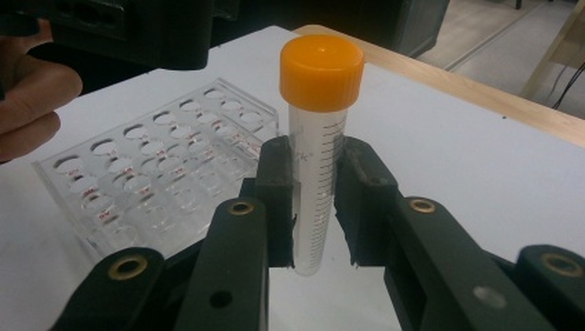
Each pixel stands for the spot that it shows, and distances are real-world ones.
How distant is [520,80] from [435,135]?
6.421 feet

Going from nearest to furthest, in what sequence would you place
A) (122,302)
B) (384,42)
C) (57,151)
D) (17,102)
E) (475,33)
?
(122,302) → (17,102) → (57,151) → (384,42) → (475,33)

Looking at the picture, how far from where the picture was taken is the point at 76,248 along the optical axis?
0.230m

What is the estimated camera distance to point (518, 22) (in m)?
2.438

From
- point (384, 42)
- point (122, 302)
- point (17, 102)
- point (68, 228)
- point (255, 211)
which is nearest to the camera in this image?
point (122, 302)

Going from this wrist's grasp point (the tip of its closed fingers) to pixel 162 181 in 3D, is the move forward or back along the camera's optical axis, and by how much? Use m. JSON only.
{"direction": "forward", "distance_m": 0.079}

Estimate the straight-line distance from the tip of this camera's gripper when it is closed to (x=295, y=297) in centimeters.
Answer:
12.5

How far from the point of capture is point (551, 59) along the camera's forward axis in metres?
1.210

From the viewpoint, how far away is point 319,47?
7.4cm

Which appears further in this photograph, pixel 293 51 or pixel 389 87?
pixel 389 87

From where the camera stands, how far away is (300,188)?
0.316ft

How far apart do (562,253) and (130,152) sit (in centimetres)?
22.6

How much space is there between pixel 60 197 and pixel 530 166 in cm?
39.7

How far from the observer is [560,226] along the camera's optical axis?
248 millimetres

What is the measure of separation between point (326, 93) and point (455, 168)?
0.887 feet

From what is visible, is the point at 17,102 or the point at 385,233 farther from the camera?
the point at 17,102

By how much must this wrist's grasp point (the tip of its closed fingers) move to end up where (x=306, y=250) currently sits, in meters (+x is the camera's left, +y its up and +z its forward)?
(0.003, -0.025, 0.007)

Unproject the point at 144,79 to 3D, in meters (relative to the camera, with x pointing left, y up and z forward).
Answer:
(0.200, 0.118, 0.404)

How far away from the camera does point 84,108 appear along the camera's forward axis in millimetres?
354

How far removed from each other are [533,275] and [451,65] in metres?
2.184

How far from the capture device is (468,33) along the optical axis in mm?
2269

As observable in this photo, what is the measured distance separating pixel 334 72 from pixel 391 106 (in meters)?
0.322

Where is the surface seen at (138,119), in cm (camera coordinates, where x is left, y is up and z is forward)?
(12.1, 3.7, 23.5)

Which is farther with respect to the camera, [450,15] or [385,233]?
[450,15]

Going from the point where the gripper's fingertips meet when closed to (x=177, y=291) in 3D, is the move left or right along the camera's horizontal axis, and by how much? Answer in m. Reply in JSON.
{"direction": "left", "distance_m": 0.034}

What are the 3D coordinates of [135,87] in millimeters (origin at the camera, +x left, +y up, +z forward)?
(203, 103, 389)

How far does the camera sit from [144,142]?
0.216 metres
